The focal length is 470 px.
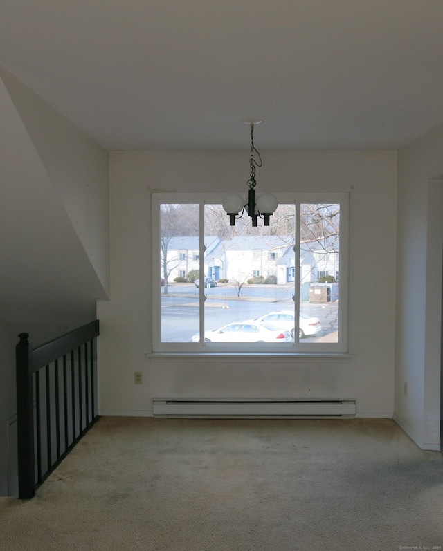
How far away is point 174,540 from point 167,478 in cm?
70

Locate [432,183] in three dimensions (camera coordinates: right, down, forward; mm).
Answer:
(1618, -704, 3609)

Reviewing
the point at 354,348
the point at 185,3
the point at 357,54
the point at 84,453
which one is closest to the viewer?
the point at 185,3

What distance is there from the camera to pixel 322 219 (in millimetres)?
4402

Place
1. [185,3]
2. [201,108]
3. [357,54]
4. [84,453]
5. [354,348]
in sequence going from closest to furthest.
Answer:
[185,3]
[357,54]
[201,108]
[84,453]
[354,348]

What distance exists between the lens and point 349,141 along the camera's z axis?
392 cm

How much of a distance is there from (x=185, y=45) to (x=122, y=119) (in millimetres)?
1276

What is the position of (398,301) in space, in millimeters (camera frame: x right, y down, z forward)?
(1606, 233, 4285)

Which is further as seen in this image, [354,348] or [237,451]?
[354,348]

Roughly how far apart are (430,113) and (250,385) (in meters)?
2.70

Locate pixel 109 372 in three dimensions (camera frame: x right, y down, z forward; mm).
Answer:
(-1056, 922, 4457)

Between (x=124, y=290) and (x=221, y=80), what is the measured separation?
2.43 meters

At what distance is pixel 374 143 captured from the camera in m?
3.99

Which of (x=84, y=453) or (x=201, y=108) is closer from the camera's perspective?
(x=201, y=108)

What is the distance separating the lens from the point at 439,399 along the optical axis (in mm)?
3748

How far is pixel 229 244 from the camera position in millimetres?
4445

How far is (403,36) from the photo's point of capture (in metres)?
2.01

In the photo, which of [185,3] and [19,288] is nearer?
[185,3]

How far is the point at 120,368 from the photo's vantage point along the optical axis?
4.45 m

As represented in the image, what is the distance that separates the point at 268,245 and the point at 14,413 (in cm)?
330

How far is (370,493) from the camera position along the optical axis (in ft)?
9.91

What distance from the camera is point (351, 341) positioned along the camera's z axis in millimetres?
4379

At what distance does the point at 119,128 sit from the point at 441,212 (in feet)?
8.32
